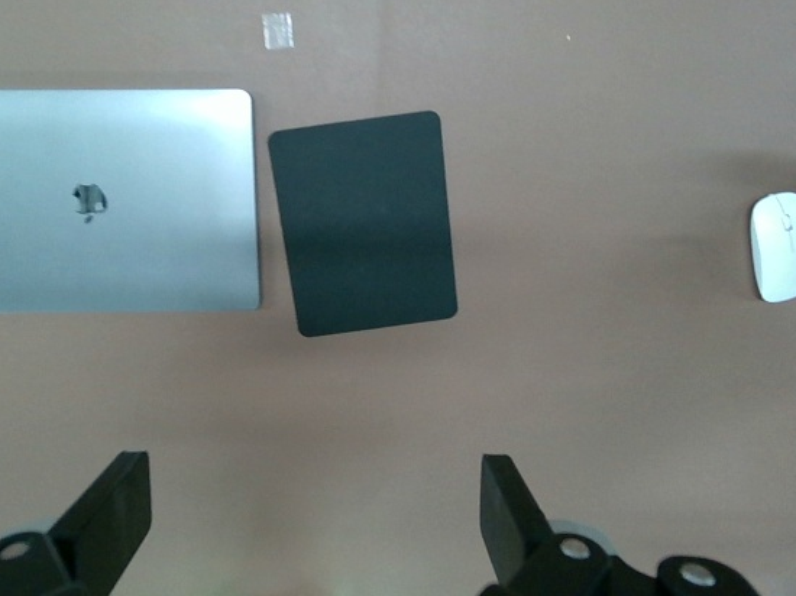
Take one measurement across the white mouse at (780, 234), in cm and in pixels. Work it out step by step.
Real size: about 11.1 cm
Opposite edges: (780, 193), (780, 301)
Size in pixels = 301 - 193 = 108 px
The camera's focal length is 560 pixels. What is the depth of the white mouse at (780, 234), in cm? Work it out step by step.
Depth = focal length * real size / size in pixels = 560 * 11.1 / 108 = 57.6 cm
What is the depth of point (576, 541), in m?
0.104
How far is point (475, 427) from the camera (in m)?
0.599
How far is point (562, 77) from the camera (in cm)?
51.8
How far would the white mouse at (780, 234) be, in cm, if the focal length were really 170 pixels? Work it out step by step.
Depth = focal length * real size / size in pixels = 170 * 11.1 / 108 = 17.5 cm
